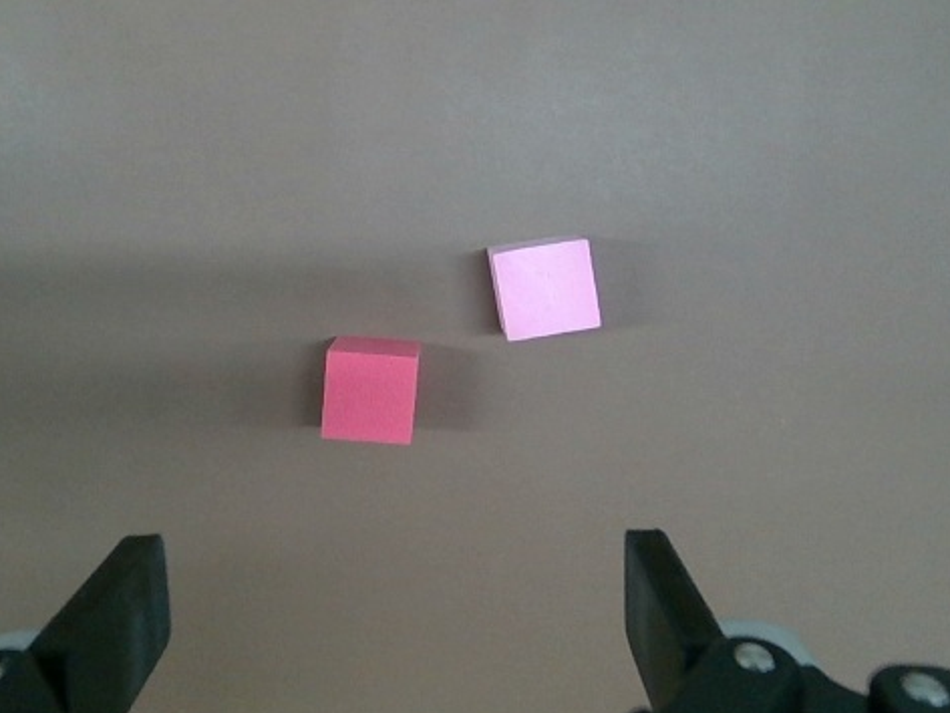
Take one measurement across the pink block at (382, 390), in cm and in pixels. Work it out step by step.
Physical size ≈ 6.1 cm
Edge pixels: (324, 385), (416, 394)
Apparent size = √((416 - 324)² + (394 - 385)²) = 92 px
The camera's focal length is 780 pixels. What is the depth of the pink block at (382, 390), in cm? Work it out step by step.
Depth = focal length × physical size / apparent size = 780 × 6.1 / 92 = 51.7 cm
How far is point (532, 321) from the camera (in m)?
0.509
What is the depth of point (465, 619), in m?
0.591
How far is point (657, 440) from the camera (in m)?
0.577
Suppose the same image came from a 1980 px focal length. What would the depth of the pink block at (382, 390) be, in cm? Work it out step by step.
Depth = focal length × physical size / apparent size = 1980 × 6.1 / 92 = 131.3 cm
